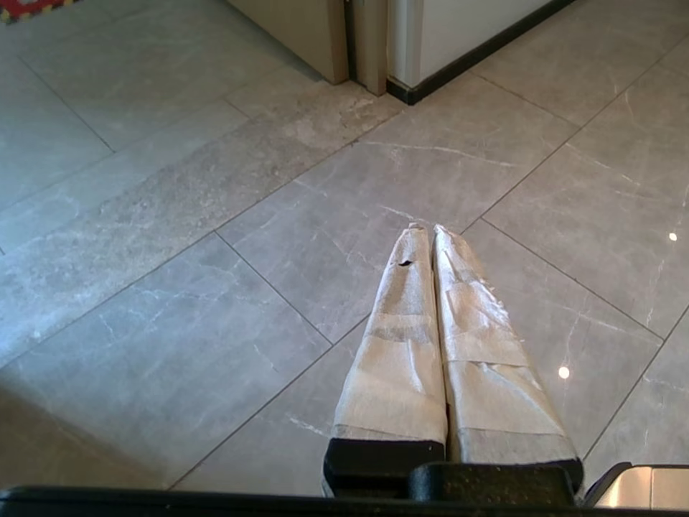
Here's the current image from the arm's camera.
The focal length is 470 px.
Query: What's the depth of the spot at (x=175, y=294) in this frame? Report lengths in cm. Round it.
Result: 89
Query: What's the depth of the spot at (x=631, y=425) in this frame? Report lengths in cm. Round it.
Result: 68
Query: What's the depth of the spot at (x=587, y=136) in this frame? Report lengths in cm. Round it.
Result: 109
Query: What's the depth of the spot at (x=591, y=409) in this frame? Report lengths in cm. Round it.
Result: 70
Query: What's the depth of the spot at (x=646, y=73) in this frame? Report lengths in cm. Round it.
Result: 123
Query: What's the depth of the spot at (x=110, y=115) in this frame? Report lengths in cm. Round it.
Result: 125
